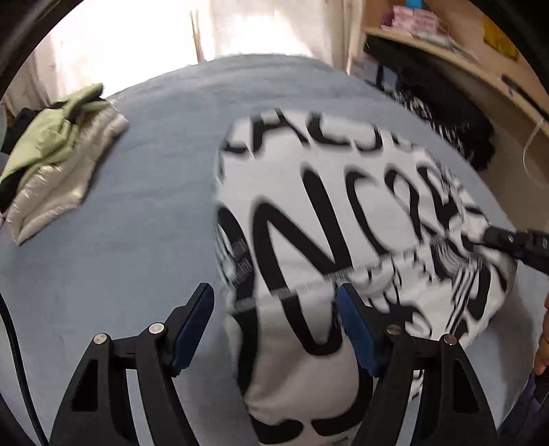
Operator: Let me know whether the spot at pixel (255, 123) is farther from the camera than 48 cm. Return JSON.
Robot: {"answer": false}
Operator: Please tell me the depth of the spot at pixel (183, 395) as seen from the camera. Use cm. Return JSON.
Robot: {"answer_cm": 11.9}
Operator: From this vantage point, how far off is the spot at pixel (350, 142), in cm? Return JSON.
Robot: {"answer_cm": 21.1}
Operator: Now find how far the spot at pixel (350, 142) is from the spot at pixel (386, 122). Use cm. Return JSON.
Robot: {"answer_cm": 27.3}
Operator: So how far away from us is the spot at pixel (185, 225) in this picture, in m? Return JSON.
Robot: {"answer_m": 0.221}
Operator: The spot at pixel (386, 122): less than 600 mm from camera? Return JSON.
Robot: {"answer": true}
